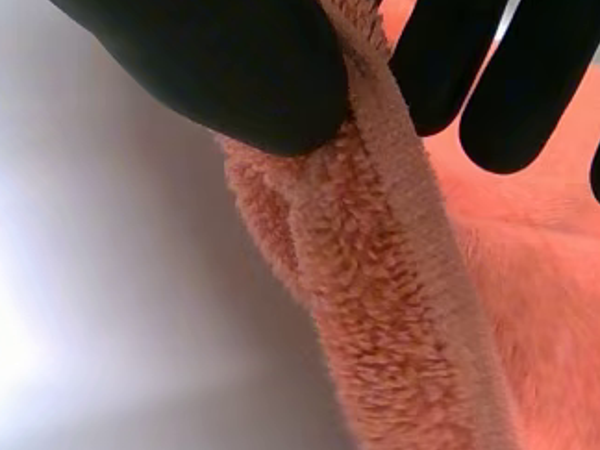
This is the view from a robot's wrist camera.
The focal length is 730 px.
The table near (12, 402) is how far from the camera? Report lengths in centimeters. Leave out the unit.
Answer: 22.5
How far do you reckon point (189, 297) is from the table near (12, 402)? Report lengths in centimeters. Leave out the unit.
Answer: 6.8
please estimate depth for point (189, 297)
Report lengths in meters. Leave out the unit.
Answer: 0.271
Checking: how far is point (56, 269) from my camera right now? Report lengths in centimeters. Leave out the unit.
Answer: 25.7
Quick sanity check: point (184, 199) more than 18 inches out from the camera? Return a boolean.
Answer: false
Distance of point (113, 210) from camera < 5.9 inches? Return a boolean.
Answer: false
